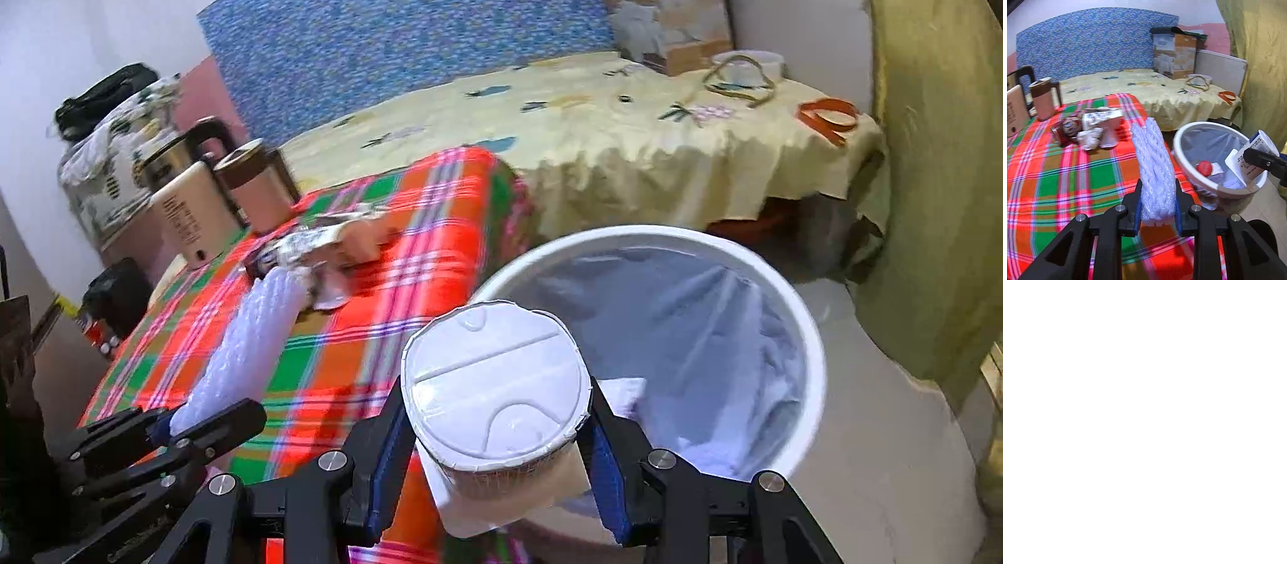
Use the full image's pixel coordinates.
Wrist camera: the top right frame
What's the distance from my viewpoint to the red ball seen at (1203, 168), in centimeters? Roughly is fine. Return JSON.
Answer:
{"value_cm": 21}
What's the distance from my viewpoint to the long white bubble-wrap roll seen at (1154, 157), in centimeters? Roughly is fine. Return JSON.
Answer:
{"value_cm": 11}
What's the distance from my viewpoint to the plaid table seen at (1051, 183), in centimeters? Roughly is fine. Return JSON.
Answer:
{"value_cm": 18}
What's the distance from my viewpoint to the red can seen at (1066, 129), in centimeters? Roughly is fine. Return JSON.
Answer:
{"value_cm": 24}
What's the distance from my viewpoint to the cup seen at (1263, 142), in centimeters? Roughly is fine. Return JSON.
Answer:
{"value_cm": 11}
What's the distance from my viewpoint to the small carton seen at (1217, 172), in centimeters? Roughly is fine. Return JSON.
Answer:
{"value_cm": 26}
